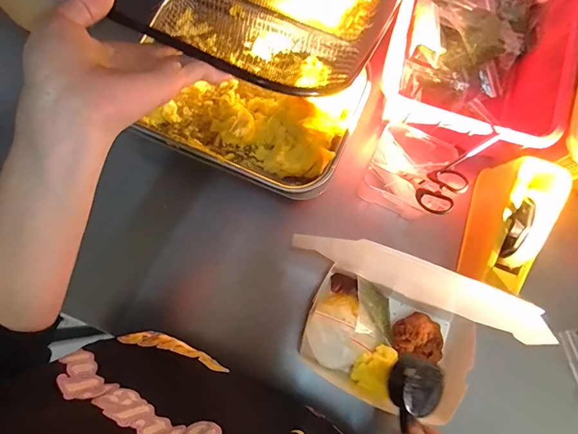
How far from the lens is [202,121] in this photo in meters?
0.53

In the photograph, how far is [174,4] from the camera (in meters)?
0.50

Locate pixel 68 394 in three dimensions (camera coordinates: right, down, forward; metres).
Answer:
(-0.157, 0.126, 0.270)

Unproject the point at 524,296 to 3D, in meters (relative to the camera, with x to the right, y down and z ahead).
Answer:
(0.427, 0.144, 0.688)

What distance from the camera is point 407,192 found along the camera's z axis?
50.9 centimetres

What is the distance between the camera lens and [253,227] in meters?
0.53

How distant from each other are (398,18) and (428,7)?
0.08 m

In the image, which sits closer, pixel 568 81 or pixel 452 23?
pixel 568 81

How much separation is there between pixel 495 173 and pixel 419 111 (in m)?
0.13

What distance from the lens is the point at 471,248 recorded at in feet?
1.64

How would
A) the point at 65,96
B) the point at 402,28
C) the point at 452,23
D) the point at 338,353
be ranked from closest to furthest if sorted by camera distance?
the point at 65,96
the point at 338,353
the point at 402,28
the point at 452,23

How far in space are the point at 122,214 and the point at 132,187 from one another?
3.8cm

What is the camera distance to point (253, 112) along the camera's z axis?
51.1 centimetres

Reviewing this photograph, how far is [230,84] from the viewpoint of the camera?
1.753 feet

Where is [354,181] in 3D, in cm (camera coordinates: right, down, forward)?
(9.0, -4.8, 51.6)

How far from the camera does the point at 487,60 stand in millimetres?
550

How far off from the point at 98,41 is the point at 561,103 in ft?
1.69

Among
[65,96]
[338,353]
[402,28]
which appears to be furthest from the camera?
[402,28]

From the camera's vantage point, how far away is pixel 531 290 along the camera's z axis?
68.3 centimetres

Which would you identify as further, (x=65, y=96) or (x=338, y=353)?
(x=338, y=353)

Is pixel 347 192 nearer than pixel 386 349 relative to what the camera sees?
No

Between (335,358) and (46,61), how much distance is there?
0.39 metres

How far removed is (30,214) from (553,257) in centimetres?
75.5
